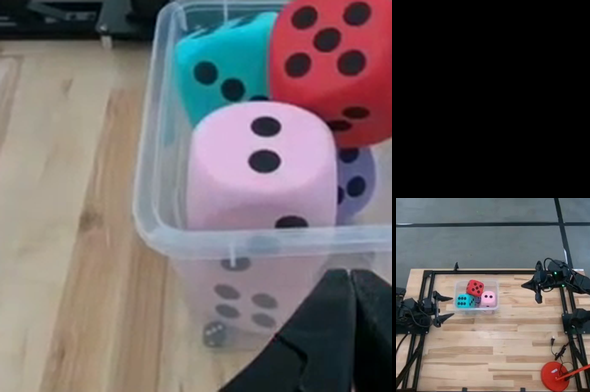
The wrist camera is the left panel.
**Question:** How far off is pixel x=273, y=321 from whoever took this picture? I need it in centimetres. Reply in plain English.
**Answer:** Pixel x=273, y=321 is at a depth of 35.7 cm.

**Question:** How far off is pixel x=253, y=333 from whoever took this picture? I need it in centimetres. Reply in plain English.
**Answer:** Pixel x=253, y=333 is at a depth of 37.8 cm.

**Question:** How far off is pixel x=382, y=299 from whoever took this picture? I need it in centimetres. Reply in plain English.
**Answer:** Pixel x=382, y=299 is at a depth of 8.5 cm.

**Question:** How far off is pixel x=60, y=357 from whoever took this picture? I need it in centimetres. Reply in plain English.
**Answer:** Pixel x=60, y=357 is at a depth of 40.6 cm.

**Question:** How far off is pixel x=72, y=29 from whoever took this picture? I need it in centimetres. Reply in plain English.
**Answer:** Pixel x=72, y=29 is at a depth of 68.4 cm.

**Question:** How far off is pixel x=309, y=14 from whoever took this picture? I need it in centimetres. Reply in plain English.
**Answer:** Pixel x=309, y=14 is at a depth of 32.9 cm.

